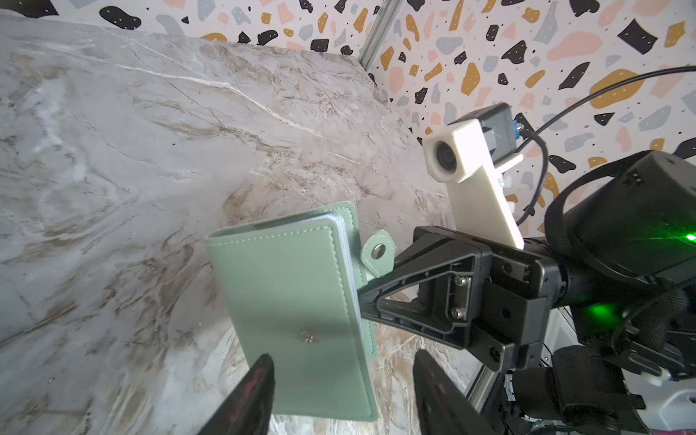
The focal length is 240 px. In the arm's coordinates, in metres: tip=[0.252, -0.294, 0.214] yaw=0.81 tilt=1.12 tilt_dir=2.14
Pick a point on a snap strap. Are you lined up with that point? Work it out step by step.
Snap strap: at (377, 251)
Going straight down, the gripper lands at: (291, 384)
Error right in the image: about 0.028 m
Error up in the image: about 0.060 m
Image right, in the arm's axes = (cos(yaw), sin(yaw)) = (cos(0.81), sin(0.81)) = (0.689, 0.724)
Image up, in the arm's axes = (-sin(yaw), cos(yaw)) = (-0.724, 0.689)
Move = error right * image right + error up * image up = 0.028 * (0.689, 0.724) + 0.060 * (-0.724, 0.689) = (-0.024, 0.062) m
New position = tip + move = (0.252, -0.294) + (-0.024, 0.062) = (0.228, -0.232) m
Length of the move = sqrt((-0.024)^2 + 0.062^2) = 0.066 m
Lined up (within 0.02 m)? 0.066 >= 0.02, so no
